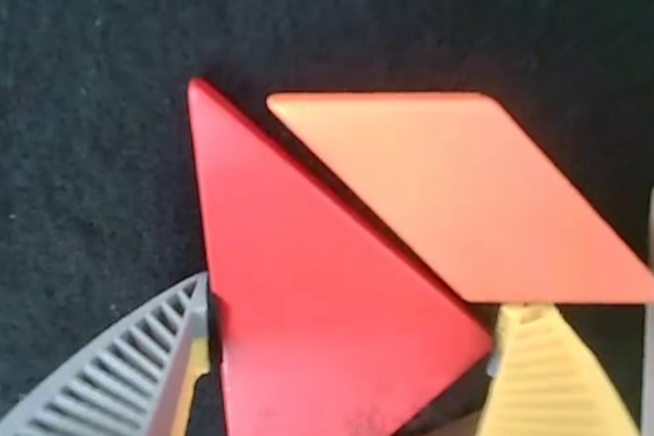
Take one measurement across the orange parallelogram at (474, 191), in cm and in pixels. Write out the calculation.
Real size ≈ 2.5 cm
Edges: (415, 252), (528, 137)
Size in pixels = √((528 - 415)² + (252 - 137)²) = 161 px
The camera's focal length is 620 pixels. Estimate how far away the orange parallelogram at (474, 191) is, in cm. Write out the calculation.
Distance from the camera = focal length · real size / size in pixels = 620 · 2.5 / 161 = 9.6 cm
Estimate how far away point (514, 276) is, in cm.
10.4
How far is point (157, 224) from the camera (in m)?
0.105
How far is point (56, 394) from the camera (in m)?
0.091
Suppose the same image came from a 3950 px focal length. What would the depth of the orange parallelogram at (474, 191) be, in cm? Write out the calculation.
Distance from the camera = focal length · real size / size in pixels = 3950 · 2.5 / 161 = 61.3 cm
